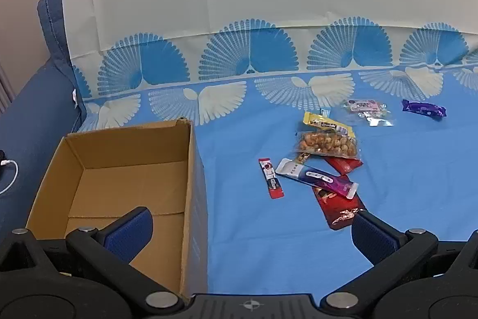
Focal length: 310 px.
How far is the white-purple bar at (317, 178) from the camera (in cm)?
60.9
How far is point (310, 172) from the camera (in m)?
0.58
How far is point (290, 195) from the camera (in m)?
0.56
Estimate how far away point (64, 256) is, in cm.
7.7
